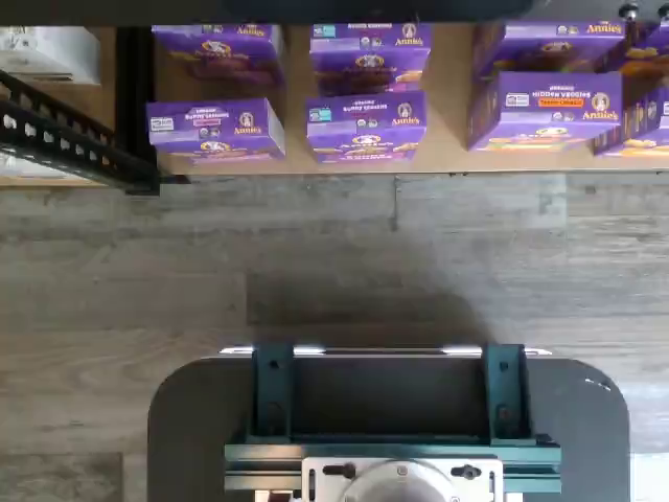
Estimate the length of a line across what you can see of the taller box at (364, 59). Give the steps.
Real span ≈ 13.7 cm
Edge pixels: (312, 59), (427, 59)
Span in pixels = 427 - 312 = 115 px
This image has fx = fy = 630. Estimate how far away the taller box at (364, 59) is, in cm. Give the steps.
Depth = focal length * real span / span in pixels = 630 * 13.7 / 115 = 75.1 cm
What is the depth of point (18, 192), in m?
1.02
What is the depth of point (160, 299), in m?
1.02
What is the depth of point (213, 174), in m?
0.96
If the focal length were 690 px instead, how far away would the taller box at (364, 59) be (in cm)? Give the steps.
Depth = focal length * real span / span in pixels = 690 * 13.7 / 115 = 82.2 cm
